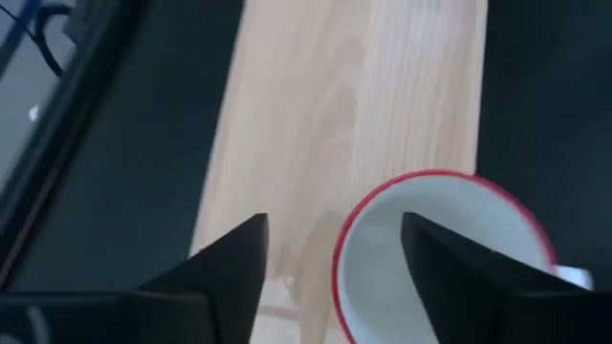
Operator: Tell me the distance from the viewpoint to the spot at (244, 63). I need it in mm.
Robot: The camera is 255 mm from the spot at (244, 63).
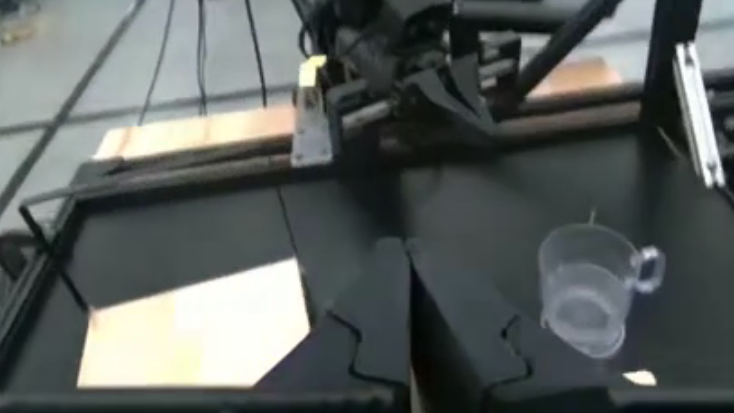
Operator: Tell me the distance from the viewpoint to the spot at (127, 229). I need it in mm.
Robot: The camera is 704 mm from the spot at (127, 229).
